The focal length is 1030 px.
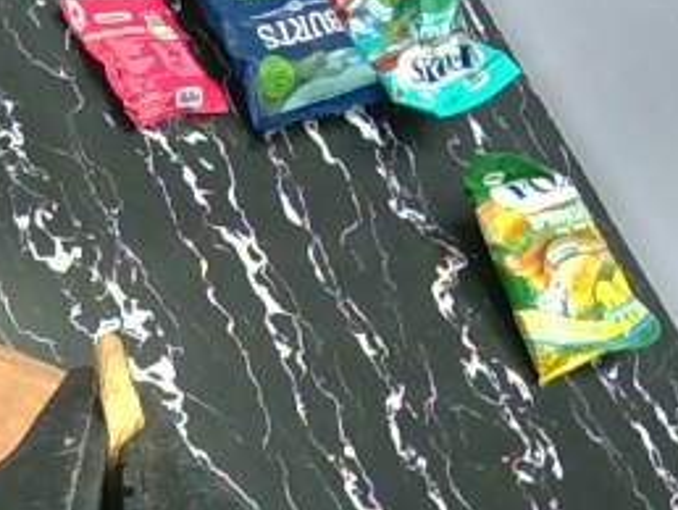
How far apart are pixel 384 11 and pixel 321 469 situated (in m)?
0.387

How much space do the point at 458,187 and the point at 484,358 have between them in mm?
149

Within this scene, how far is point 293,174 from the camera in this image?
0.699m

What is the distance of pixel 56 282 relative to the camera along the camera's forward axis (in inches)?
21.13

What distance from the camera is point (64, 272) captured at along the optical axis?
0.543m

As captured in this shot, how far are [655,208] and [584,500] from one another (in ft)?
1.059

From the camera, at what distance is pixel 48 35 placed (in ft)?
2.070

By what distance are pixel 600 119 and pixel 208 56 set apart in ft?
1.334

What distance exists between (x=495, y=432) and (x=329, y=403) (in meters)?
0.129

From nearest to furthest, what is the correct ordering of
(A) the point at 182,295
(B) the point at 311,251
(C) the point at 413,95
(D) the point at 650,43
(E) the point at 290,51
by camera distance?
(A) the point at 182,295, (B) the point at 311,251, (E) the point at 290,51, (C) the point at 413,95, (D) the point at 650,43

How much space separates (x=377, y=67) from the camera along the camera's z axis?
2.561ft

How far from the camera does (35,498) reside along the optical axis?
91mm

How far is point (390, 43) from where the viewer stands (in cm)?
80.0

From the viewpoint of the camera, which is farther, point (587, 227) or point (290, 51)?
point (587, 227)

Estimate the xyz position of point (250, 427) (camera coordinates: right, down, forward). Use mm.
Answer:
(-49, 94, 567)

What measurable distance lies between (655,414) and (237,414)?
14.45 inches

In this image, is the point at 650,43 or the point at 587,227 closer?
the point at 587,227

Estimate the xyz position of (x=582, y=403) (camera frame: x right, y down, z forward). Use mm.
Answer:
(163, 103, 757)

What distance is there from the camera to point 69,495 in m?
0.093

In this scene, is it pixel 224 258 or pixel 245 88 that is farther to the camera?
pixel 245 88

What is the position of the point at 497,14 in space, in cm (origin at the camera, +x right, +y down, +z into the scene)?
(14.6, -22.9, 103.3)

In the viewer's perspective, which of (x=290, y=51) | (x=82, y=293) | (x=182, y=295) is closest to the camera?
(x=82, y=293)

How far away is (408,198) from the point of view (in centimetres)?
76.4
